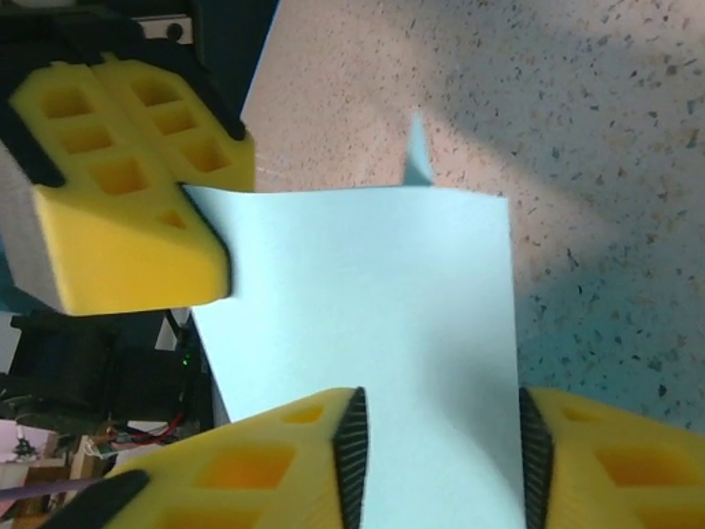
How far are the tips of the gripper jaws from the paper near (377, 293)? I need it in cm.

2.4 cm.

